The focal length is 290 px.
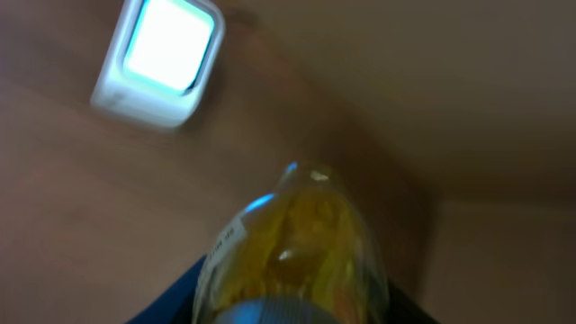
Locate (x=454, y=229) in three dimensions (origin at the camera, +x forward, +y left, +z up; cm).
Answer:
(69.4, -40.5, -16.5)

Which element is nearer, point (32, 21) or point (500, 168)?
point (32, 21)

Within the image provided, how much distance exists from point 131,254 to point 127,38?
0.745 feet

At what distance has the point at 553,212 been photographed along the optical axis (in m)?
0.600

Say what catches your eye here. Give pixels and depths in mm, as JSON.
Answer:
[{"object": "lit scanner", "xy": [162, 58], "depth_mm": 285}]

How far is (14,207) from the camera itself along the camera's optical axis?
268 millimetres

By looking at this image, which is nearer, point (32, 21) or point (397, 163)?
point (32, 21)

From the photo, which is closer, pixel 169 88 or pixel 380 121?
pixel 169 88

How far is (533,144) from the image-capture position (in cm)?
47.8

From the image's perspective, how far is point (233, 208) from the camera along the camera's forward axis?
1.314ft

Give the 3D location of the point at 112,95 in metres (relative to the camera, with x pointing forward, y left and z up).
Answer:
(0.309, 0.184, 0.070)

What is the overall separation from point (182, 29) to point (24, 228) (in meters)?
0.241

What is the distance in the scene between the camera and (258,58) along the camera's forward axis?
1.414 ft

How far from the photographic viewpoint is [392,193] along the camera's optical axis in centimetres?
62.4

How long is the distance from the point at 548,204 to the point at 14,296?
87.2cm

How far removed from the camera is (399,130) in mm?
560

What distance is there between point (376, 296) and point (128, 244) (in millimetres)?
327

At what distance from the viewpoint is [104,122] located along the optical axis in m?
0.313
